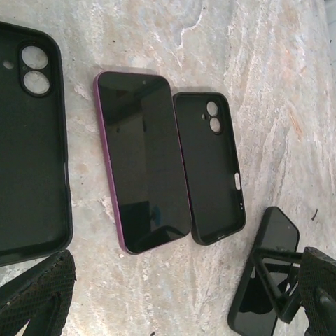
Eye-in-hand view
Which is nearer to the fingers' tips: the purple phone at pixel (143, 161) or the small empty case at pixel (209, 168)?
The purple phone
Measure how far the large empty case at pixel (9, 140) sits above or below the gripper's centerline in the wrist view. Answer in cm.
1.0 cm up
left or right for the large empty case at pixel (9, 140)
Left
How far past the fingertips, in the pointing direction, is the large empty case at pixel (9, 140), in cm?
Around 9.2 cm
